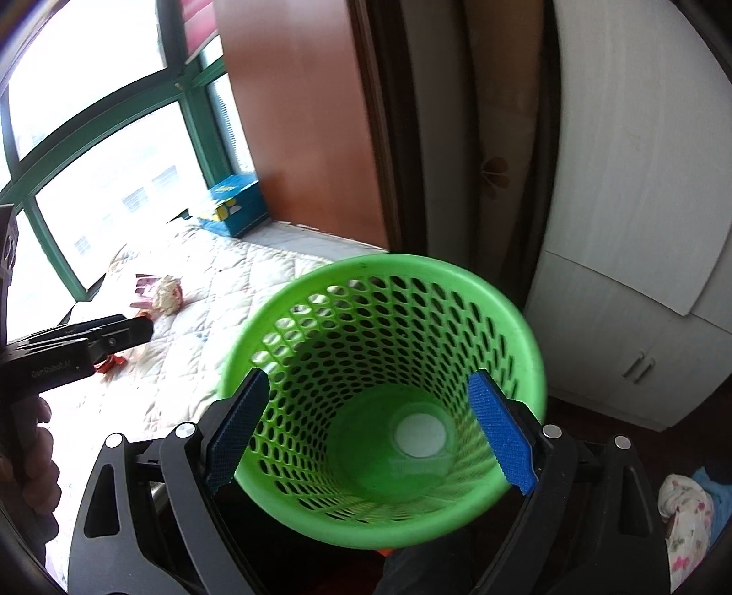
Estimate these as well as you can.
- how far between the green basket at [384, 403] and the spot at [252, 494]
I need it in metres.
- 0.290m.
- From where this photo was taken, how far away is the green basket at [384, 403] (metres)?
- 0.412m.
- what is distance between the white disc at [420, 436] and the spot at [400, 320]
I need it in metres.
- 0.179m.
